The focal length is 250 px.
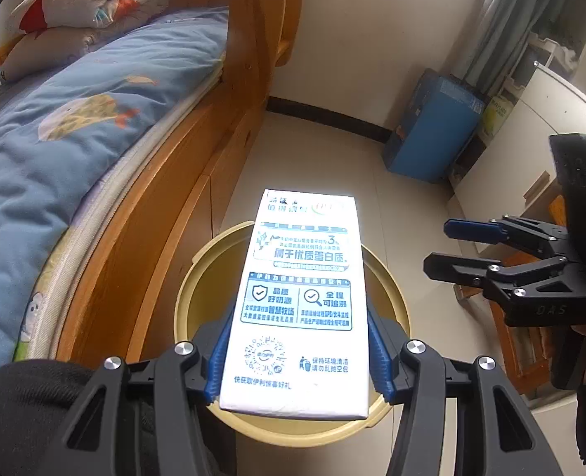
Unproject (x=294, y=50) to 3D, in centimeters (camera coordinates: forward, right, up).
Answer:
(82.2, -0.1, 75.4)

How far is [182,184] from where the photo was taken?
0.344 m

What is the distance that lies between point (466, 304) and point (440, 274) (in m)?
0.731

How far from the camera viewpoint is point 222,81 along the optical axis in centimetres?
42.8

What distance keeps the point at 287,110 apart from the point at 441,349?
1093 millimetres

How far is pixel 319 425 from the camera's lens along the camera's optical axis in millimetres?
233

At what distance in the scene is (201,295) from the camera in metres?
0.294

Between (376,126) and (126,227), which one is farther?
(376,126)

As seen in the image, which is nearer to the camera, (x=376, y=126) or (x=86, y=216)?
(x=86, y=216)

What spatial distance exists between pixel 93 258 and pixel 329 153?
914mm

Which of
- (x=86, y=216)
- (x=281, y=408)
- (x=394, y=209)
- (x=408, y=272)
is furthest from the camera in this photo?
(x=394, y=209)

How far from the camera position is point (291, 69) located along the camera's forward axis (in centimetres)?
88.9

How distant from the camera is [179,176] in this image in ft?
1.073

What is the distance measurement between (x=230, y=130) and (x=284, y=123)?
589 mm

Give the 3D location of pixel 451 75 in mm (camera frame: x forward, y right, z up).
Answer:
(720, 636, 661)

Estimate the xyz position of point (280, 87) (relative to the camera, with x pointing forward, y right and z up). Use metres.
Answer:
(0.962, -0.056, 0.653)

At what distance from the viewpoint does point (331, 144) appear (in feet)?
3.280

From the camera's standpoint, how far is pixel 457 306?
65.4cm

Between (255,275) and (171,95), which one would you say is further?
(171,95)

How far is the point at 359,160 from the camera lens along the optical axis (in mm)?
977

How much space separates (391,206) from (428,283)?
0.309 m

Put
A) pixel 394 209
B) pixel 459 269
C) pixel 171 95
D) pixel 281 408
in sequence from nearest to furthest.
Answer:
pixel 281 408
pixel 459 269
pixel 171 95
pixel 394 209

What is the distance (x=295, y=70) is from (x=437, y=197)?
32.15 inches
